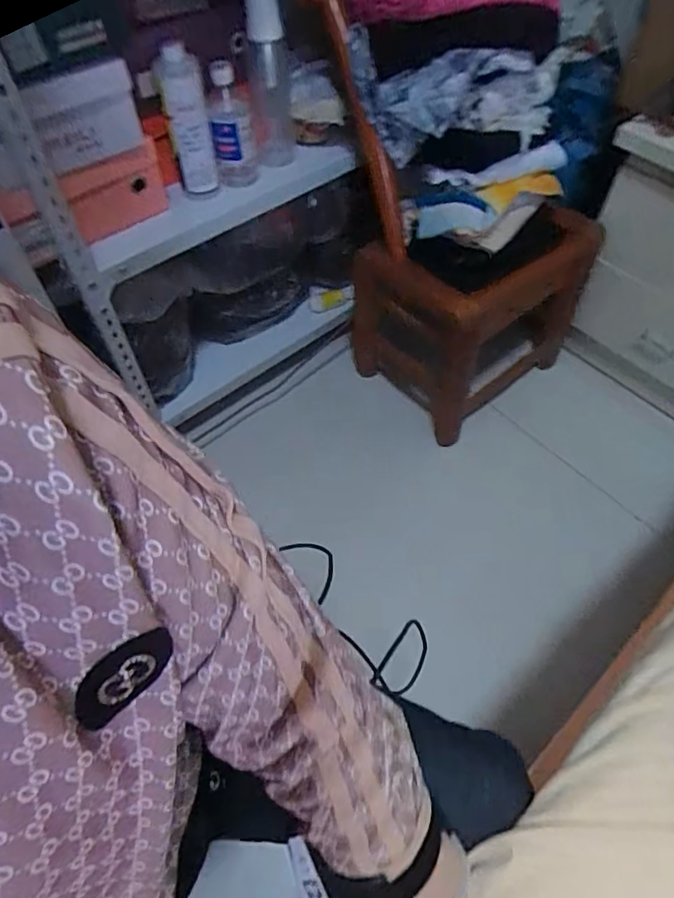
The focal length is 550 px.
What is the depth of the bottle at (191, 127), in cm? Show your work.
Edge pixels: (170, 41), (206, 195)
True size ~ 22.5 cm
Apparent size = sqrt((206 - 170)**2 + (195 - 41)**2) = 158 px
Distance from the camera = focal length * true size / apparent size = 550 * 22.5 / 158 = 78.3 cm
